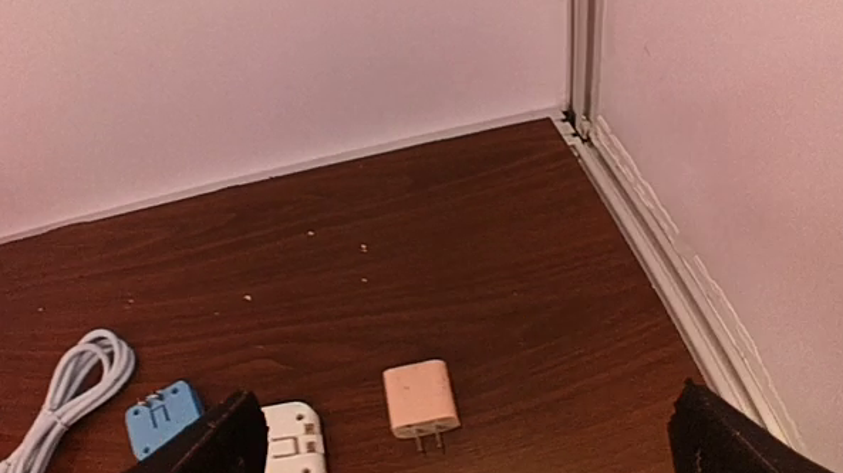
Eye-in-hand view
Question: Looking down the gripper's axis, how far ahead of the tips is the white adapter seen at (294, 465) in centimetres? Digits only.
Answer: 9.3

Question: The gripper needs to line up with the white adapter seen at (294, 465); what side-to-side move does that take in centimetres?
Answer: 10.8 to the left

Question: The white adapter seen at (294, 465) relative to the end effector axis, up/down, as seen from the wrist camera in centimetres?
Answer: 18.7 down

